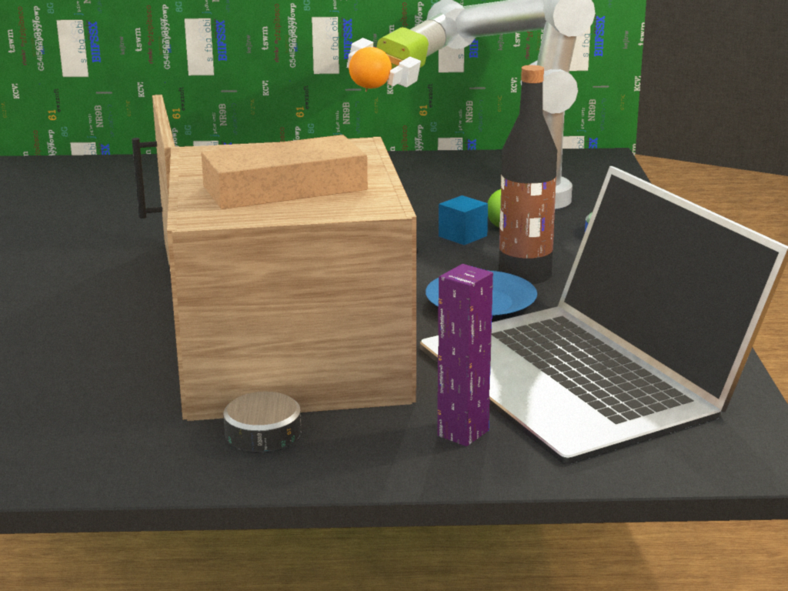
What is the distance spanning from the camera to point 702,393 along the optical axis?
150.1 centimetres

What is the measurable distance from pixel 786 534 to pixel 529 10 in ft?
3.954

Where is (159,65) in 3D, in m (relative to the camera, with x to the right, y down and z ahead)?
(-0.419, -0.411, 2.323)

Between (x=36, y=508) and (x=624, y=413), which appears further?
(x=624, y=413)

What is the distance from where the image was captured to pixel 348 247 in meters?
1.426

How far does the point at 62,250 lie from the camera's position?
6.431 ft

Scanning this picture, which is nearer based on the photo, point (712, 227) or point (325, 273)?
point (325, 273)

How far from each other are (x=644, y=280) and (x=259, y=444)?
0.529 m

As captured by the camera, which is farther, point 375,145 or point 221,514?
point 375,145

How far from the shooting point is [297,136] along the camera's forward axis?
2.382 metres

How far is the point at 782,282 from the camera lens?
3707mm

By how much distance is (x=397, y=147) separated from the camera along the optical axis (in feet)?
7.857

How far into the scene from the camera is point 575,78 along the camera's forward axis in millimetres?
2349

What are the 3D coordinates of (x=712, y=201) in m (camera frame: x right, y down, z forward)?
(1.060, -0.314, 4.323)

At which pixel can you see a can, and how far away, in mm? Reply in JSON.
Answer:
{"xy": [262, 422], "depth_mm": 1410}

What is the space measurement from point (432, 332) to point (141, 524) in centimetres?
51.0

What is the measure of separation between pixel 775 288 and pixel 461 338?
1.190 ft

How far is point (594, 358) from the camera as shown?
1.593 meters
